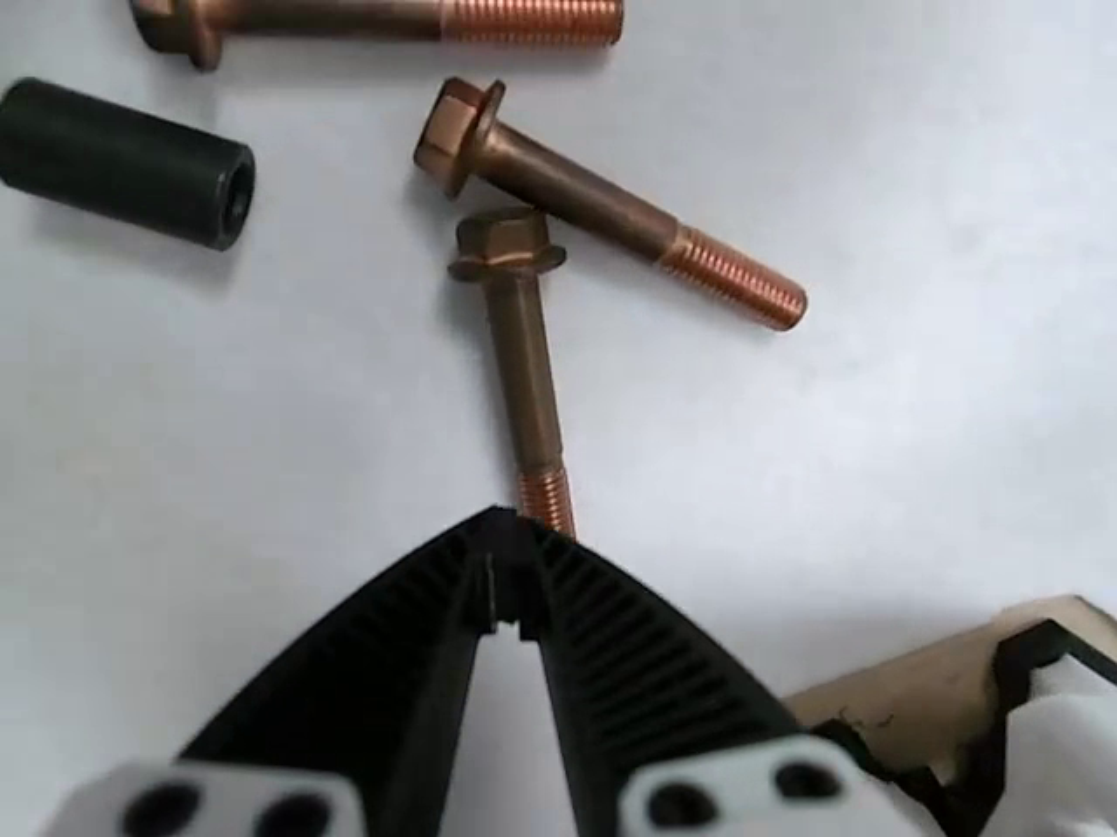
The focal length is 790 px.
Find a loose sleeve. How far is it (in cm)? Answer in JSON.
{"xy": [124, 161], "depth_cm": 12.5}
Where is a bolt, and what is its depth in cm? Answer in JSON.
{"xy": [522, 377], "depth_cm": 14.6}
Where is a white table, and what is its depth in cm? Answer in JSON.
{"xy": [906, 157], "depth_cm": 14.8}
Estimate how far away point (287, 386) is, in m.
0.152
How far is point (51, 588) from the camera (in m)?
0.160
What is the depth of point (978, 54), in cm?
14.4
